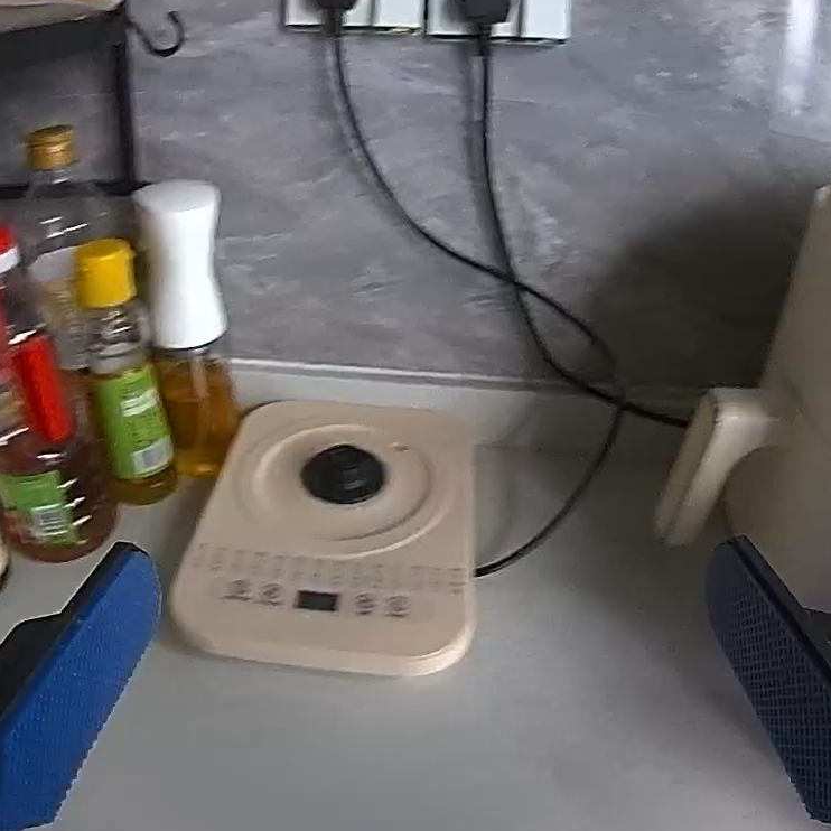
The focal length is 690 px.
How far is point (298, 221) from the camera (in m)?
0.47
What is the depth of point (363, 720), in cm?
32.5
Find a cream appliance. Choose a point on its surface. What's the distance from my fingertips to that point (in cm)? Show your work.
Where the fingertips would meet: at (426, 536), depth ~ 13.1 cm
Cream appliance: at (332, 544), depth ~ 40.1 cm
Forward = object depth - fingertip depth = 40.1 - 13.1 = 27.0 cm
Right of the fingertips ~ -5.7 cm
Down from the fingertips ~ 7.8 cm
Distance = sqrt(forward**2 + right**2 + down**2) = sqrt(27.0**2 + (-5.7)**2 + 7.8**2) = 28.7 cm
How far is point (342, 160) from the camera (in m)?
0.45
